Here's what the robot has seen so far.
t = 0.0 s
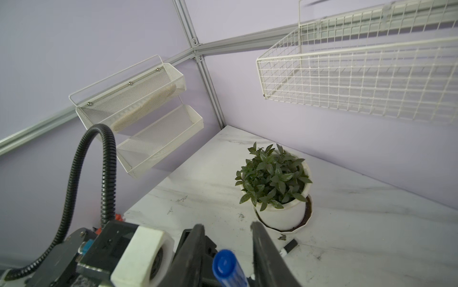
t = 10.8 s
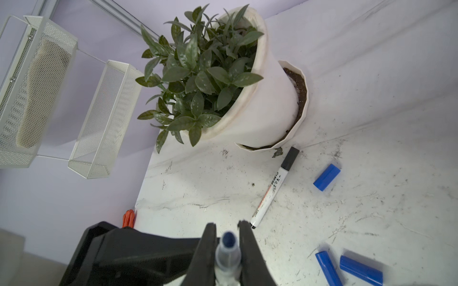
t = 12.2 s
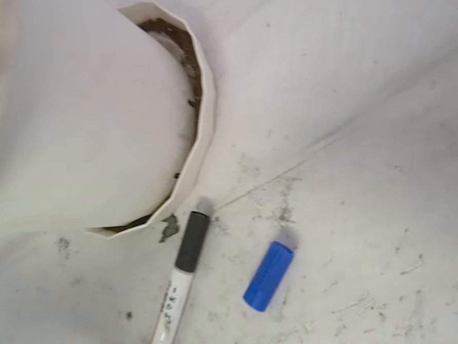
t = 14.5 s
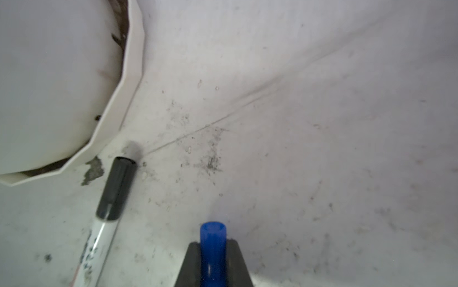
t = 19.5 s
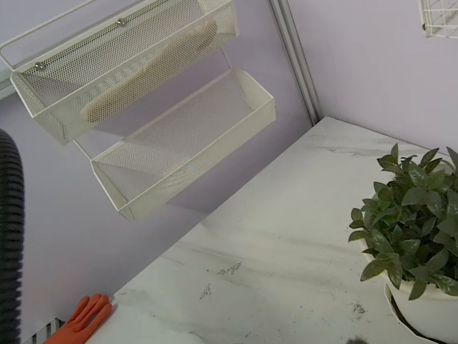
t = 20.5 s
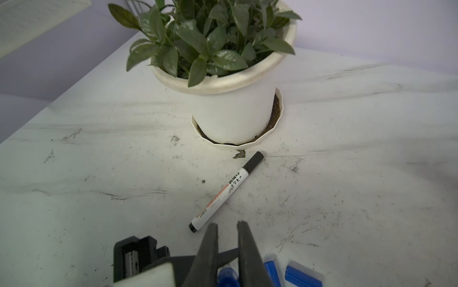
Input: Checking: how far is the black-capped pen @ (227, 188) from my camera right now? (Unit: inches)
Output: about 8.8 inches
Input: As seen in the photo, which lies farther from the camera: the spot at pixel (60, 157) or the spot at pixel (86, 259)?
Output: the spot at pixel (60, 157)
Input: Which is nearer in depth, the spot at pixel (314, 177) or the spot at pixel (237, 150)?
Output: the spot at pixel (314, 177)
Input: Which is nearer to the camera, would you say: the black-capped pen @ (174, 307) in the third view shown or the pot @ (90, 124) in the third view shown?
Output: the pot
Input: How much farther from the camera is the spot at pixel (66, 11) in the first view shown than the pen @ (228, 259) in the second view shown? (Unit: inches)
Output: 15.4 inches
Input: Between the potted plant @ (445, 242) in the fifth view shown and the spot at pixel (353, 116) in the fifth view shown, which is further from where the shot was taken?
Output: the spot at pixel (353, 116) in the fifth view shown
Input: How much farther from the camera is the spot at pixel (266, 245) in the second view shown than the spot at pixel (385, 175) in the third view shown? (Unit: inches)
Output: 2.8 inches
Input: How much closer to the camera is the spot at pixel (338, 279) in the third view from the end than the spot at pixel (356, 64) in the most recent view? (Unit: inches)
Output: 8.2 inches
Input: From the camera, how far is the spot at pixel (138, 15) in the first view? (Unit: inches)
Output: about 22.2 inches
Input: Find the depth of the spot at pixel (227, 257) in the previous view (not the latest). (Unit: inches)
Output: about 25.2 inches
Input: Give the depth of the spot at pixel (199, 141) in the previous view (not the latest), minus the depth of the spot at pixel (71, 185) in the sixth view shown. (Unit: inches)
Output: 15.9 inches
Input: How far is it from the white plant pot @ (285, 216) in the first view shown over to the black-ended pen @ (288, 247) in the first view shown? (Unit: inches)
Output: about 3.1 inches
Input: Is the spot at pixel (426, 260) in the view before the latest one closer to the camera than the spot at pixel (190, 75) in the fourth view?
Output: no
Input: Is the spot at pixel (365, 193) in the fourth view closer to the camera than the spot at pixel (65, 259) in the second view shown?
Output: yes
